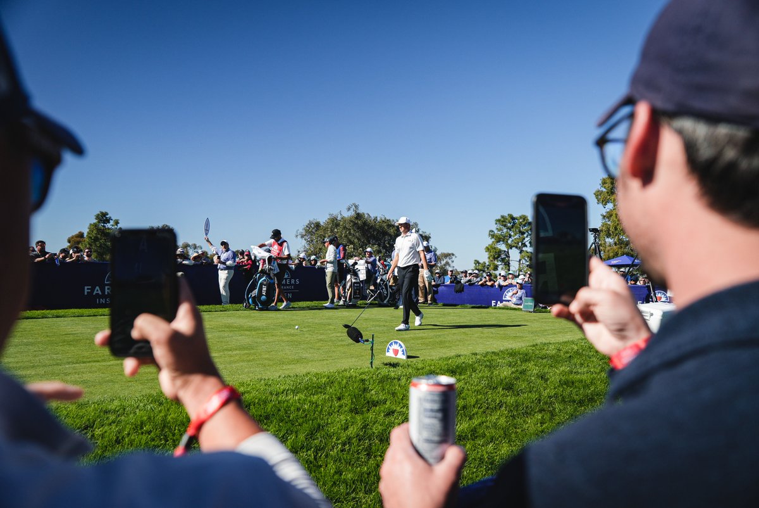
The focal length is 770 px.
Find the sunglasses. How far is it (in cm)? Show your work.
Position in the image: (39, 161)
Edge pixels: (30, 126), (44, 201)
Span in pixels = √((44 - 30)² + (201 - 126)²) = 76 px
Real span ≈ 5.7 cm
Distance from the camera = focal length · real span / span in pixels = 770 · 5.7 / 76 = 57.8 cm
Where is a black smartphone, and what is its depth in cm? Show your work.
Position in the image: (140, 284)
Edge pixels: (128, 355), (151, 228)
Span in pixels = √((151 - 128)² + (355 - 228)²) = 129 px
Real span ≈ 14.0 cm
Distance from the camera = focal length · real span / span in pixels = 770 · 14.0 / 129 = 83.6 cm
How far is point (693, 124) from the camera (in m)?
0.63
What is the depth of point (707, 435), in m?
0.54
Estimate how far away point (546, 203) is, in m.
0.99
